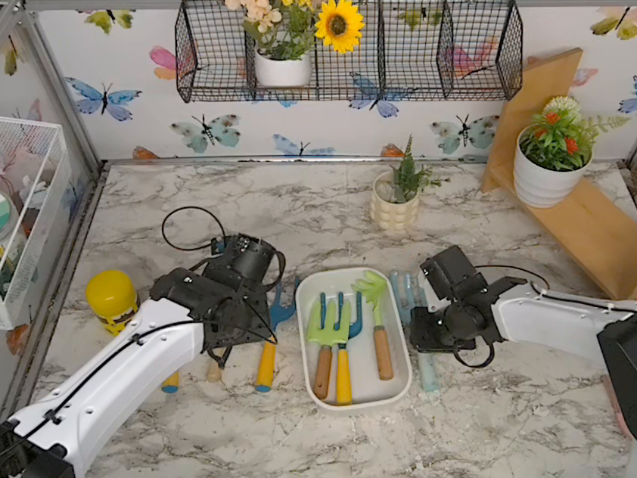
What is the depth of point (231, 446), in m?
0.86
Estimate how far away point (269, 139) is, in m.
1.24
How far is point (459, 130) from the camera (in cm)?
121.9
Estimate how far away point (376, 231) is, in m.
1.12
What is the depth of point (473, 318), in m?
0.71
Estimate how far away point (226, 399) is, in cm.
90.7
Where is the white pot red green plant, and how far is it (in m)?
(550, 160), 0.967 m
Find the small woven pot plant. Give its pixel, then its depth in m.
(395, 194), 1.044 m
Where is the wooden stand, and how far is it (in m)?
(599, 231), 1.033 m
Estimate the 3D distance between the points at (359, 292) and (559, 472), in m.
0.41
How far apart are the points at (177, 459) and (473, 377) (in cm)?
47.8
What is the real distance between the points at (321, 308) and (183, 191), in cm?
41.1
